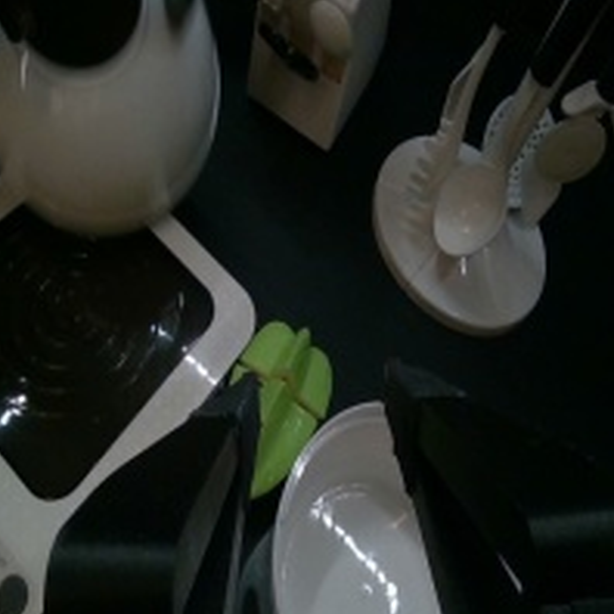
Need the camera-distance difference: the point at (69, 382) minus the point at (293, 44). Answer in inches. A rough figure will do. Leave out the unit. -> -4
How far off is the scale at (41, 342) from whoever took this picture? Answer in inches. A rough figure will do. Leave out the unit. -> 9
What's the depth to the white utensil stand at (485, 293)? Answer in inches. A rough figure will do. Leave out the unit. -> 13
